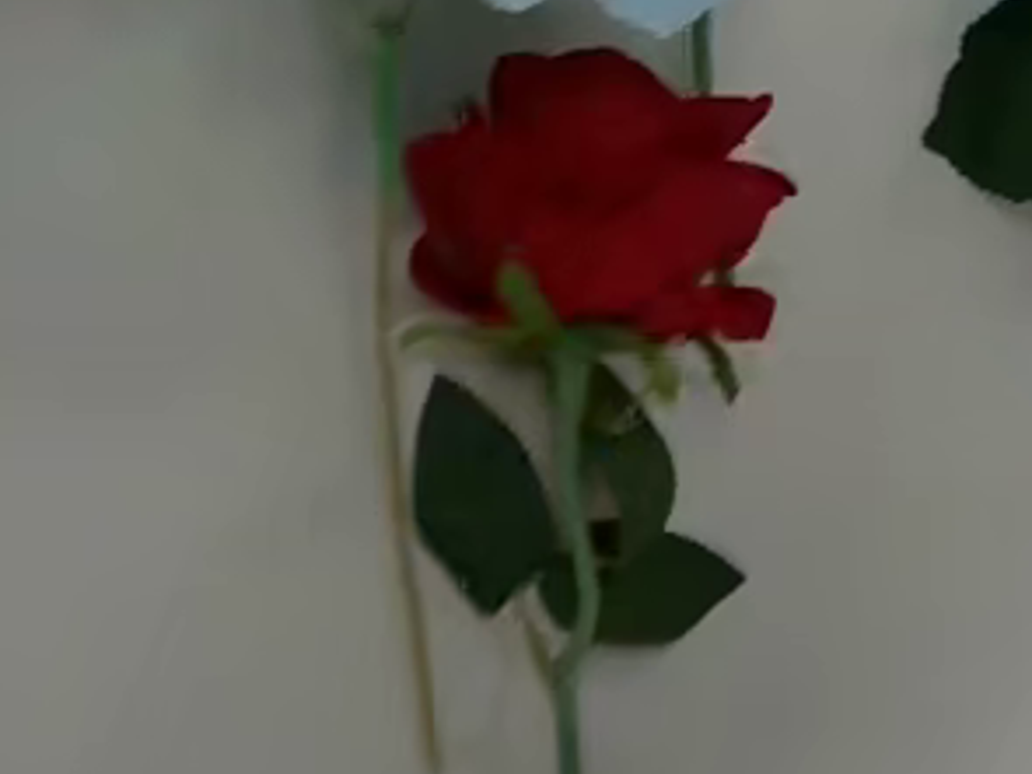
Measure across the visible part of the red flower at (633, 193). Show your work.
True size ~ 8.2 cm
Opposite edges: (409, 171), (771, 208)
Size in the image = sqrt((771 - 409)**2 + (208 - 171)**2) = 364 px
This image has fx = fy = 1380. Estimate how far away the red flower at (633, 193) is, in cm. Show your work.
Distance = focal length * true size / size in the image = 1380 * 8.2 / 364 = 31.1 cm
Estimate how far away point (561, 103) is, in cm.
30.0
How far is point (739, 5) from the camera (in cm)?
40.6
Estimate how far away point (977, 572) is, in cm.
41.1
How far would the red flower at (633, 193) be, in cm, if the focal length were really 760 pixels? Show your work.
Distance = focal length * true size / size in the image = 760 * 8.2 / 364 = 17.1 cm
